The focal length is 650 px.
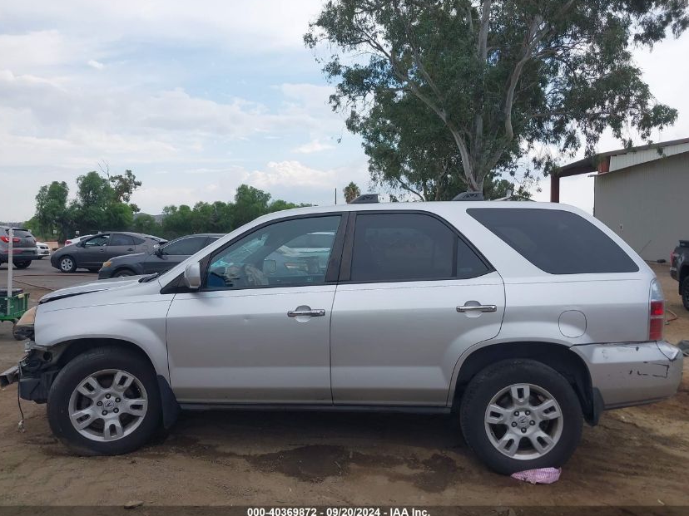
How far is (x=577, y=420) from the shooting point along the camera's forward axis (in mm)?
4299

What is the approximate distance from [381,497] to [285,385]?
3.27ft

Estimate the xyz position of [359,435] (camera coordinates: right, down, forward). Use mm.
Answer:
(122, 1414, 5174)

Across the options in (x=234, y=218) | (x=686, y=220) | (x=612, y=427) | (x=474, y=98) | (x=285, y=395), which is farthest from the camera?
(x=234, y=218)

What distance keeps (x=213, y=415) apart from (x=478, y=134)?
17810 mm

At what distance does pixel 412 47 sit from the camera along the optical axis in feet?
70.5

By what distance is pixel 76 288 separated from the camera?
5.19m

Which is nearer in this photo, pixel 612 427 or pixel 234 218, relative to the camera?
pixel 612 427

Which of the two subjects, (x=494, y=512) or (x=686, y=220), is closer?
(x=494, y=512)

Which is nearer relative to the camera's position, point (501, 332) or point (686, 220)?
point (501, 332)

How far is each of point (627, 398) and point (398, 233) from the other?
190 cm

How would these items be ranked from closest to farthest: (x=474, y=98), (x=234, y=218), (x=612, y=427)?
(x=612, y=427)
(x=474, y=98)
(x=234, y=218)

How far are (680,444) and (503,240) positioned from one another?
2270 millimetres

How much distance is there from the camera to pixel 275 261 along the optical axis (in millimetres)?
4815

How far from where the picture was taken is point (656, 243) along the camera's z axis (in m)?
27.8

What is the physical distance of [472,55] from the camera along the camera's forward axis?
66.8 feet

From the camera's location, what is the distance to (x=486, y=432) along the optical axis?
434cm

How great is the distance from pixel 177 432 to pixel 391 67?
64.4 ft

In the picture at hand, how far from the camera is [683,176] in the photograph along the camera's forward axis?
85.9 ft

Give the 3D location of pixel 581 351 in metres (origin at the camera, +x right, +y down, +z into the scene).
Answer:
(1.56, 0.62, 4.30)

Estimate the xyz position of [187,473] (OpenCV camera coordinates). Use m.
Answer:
(-1.06, 1.46, 4.41)

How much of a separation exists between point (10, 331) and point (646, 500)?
30.2 ft

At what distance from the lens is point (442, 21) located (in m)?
21.3
